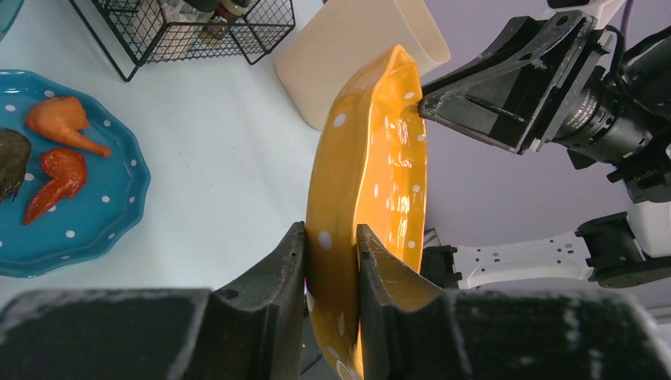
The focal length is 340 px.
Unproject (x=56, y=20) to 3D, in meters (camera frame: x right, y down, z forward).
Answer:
(-0.326, -0.196, 0.391)

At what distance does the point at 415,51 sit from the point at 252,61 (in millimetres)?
300

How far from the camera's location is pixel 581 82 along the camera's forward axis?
0.238 meters

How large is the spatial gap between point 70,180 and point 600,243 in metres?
0.673

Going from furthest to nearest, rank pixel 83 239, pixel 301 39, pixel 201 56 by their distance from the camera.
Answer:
pixel 301 39 → pixel 201 56 → pixel 83 239

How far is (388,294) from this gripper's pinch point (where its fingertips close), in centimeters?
7.6

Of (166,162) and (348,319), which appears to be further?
(166,162)

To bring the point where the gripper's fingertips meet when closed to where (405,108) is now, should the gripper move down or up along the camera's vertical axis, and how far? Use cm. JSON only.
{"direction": "up", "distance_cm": 7.6}

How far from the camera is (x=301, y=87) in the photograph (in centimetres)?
64.3

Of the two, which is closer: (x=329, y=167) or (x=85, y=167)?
(x=329, y=167)

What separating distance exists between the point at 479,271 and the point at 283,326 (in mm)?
542

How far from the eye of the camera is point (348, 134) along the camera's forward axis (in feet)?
0.435

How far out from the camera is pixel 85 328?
0.104 feet

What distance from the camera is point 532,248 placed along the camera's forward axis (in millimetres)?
535

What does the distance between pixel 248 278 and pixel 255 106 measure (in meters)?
0.542

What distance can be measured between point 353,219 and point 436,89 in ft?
0.588

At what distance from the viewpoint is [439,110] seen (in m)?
0.242

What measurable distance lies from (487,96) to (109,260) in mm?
377

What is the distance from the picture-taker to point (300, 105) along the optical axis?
2.168 ft

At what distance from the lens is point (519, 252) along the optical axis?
539 mm

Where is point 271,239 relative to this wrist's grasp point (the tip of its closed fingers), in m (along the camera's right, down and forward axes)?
(-0.097, 0.053, 0.351)

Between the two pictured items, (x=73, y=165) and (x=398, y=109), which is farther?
(x=73, y=165)

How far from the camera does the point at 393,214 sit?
23.1 cm

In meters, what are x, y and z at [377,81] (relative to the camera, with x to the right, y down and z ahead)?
(0.017, -0.046, 0.144)

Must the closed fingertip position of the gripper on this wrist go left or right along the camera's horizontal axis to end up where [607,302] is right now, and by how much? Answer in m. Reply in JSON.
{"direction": "right", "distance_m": 0.028}

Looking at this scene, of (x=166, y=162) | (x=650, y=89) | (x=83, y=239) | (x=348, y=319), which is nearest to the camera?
(x=348, y=319)

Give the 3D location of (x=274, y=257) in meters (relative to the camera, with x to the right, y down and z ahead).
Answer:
(-0.019, 0.020, 0.103)
